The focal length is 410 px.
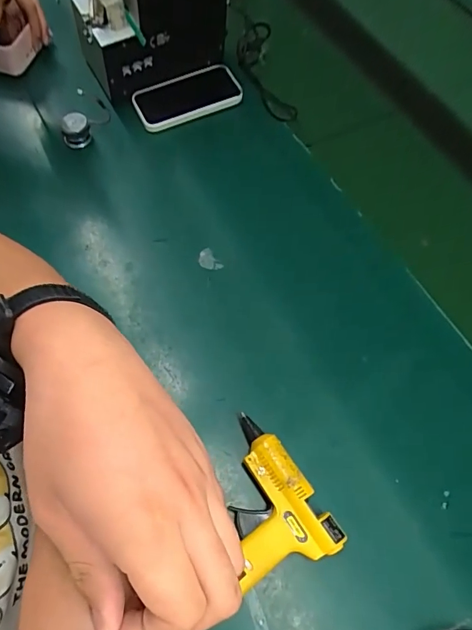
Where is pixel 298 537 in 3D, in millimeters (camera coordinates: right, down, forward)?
(53, 204, 355)

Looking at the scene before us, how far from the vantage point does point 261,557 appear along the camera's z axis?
13.63 inches

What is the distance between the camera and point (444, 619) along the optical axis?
35.7cm

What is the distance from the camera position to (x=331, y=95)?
801mm

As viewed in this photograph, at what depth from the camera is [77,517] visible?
15.5 cm

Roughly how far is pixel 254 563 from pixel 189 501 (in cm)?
22.3

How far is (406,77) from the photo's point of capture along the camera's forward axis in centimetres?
79.8

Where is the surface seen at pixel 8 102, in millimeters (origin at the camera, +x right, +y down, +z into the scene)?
(-358, -313, 650)

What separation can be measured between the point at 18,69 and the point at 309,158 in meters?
0.470

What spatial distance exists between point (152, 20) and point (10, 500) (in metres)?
0.598

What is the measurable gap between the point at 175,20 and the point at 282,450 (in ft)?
1.837

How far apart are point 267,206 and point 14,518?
1.969ft

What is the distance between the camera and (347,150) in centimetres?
64.5

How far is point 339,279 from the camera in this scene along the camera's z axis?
0.625 meters

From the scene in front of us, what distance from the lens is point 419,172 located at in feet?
2.163

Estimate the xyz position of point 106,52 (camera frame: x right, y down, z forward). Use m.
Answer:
(-0.184, -0.338, 0.600)

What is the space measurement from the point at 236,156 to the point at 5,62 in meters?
0.382

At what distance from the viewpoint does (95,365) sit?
0.191 m
